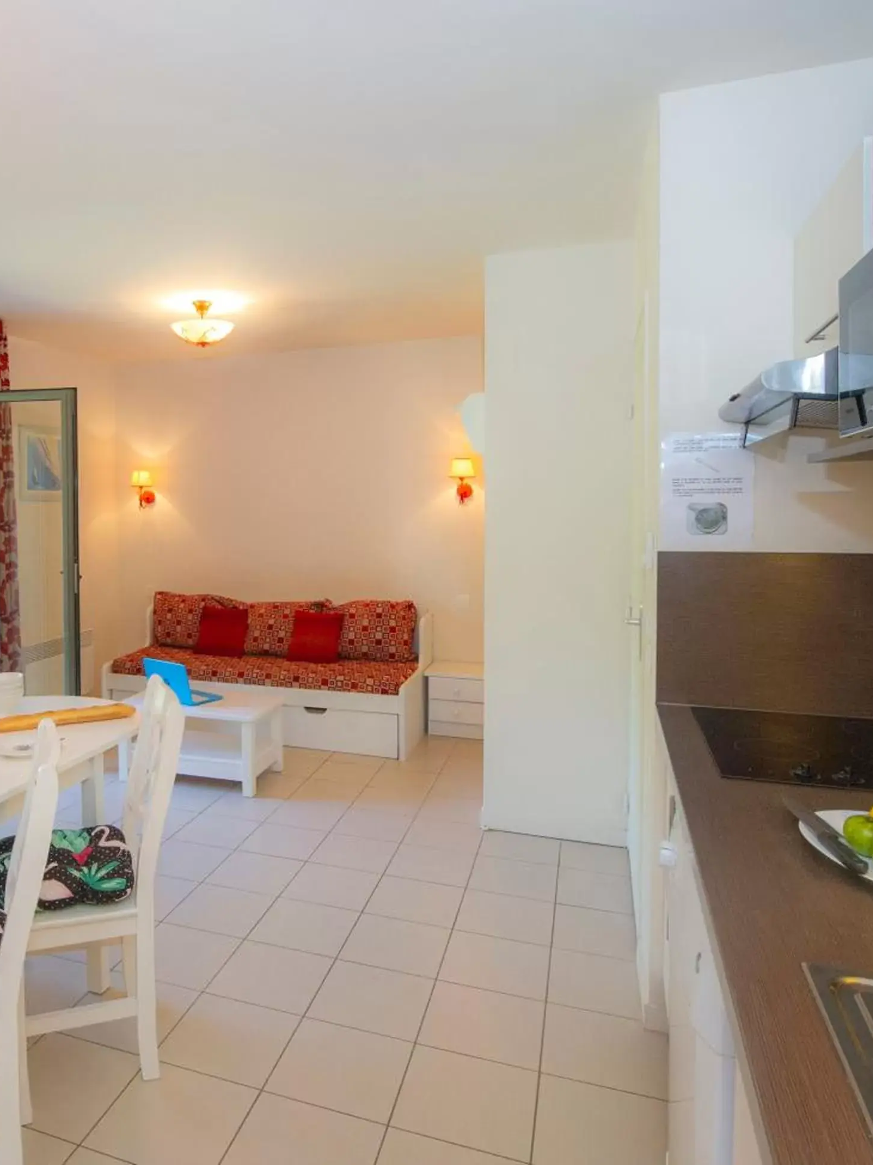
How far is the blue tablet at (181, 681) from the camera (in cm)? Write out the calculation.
Opposite edges: (147, 657), (205, 704)
Real span ≈ 30.6 cm
Span in pixels = √((205 − 147)² + (704 − 657)²) = 75 px
Focal length ≈ 790 px
Distance from the camera = focal length × real span ÷ span in pixels = 790 × 30.6 ÷ 75 = 322.3 cm
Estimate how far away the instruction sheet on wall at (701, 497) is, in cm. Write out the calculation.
Opposite edges: (706, 432), (706, 549)
Real span ≈ 29.4 cm
Span in pixels = 549 − 432 = 117 px
Distance from the camera = focal length × real span ÷ span in pixels = 790 × 29.4 ÷ 117 = 198.5 cm
